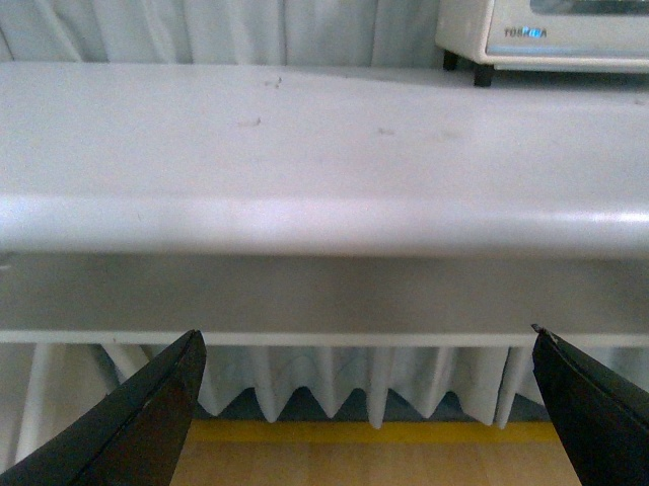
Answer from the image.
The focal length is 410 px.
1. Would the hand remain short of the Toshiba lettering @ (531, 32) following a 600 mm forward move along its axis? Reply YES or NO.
NO
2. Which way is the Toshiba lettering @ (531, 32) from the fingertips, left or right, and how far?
About 195 mm right, I think.
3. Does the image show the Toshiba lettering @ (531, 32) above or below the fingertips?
The Toshiba lettering @ (531, 32) appears above the fingertips in the image.
